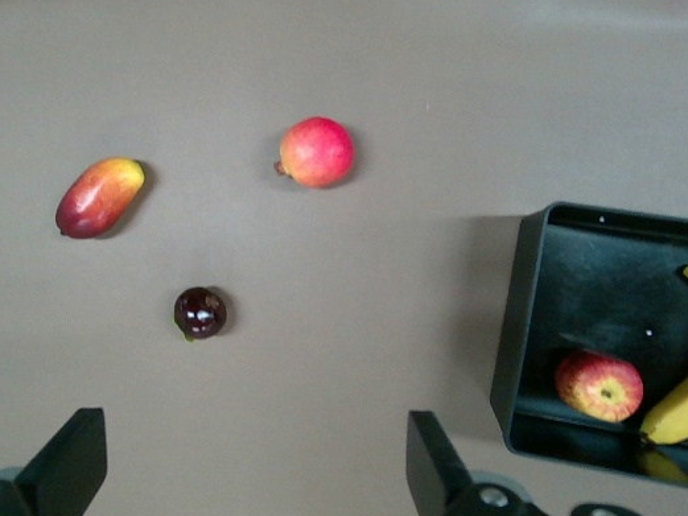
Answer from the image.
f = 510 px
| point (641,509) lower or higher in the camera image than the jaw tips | lower |
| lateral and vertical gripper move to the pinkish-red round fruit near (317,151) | right: 4 cm; up: 12 cm |
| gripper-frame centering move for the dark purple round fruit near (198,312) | left: 9 cm; down: 5 cm |
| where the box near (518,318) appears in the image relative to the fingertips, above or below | above |
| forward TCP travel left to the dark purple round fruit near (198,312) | 40 cm |
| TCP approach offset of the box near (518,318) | 34 cm |
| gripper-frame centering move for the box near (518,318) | right: 24 cm; down: 4 cm |
